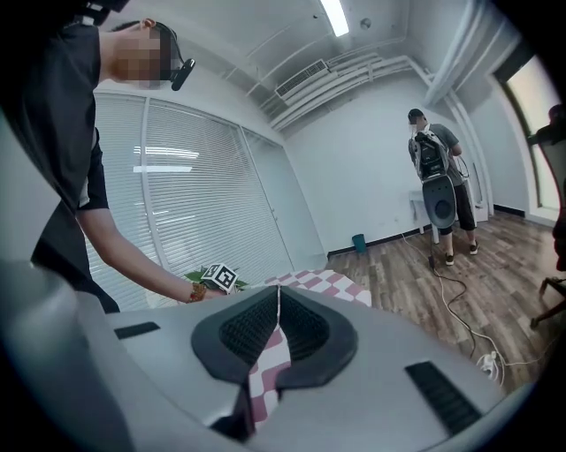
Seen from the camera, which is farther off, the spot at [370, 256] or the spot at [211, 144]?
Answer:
spot at [370, 256]
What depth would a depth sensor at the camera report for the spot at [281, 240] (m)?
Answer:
1.47
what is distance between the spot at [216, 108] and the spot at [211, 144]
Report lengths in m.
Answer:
0.61
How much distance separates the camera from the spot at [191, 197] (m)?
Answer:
0.80
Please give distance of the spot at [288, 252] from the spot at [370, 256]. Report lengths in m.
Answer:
1.40
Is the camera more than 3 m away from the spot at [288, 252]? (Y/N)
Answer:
N
